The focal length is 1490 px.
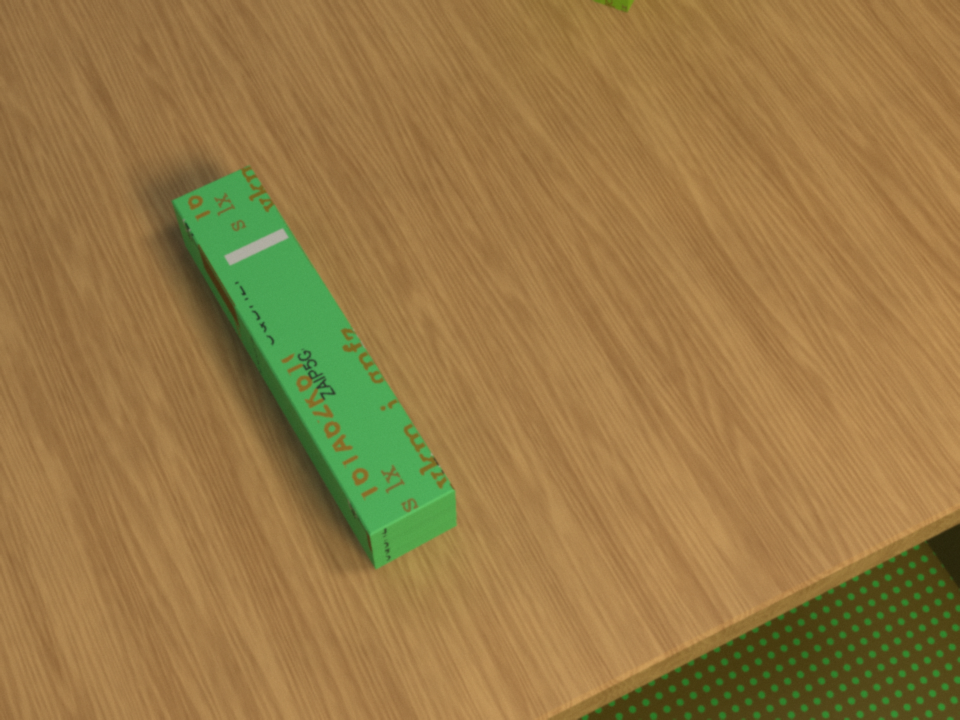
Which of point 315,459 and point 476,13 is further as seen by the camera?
point 476,13

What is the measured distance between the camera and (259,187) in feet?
2.315

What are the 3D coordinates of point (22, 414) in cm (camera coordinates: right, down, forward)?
(-21.2, 2.5, 69.2)

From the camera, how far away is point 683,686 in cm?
124.9

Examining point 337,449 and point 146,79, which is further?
point 146,79

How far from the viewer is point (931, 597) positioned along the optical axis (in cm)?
128.6

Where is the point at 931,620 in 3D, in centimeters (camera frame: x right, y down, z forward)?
(38.6, 22.2, 127.6)

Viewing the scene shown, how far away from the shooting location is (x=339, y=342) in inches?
26.15

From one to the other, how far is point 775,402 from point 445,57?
0.259 m

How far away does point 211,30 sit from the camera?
2.640 feet

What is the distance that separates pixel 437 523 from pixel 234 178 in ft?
0.637

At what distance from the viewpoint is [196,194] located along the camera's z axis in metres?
0.704

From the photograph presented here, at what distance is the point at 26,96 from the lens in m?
0.783

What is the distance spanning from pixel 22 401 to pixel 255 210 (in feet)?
0.459

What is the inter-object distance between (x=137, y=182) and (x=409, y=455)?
0.227 meters

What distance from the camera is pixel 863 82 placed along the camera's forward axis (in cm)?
78.6

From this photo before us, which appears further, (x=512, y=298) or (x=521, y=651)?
(x=512, y=298)
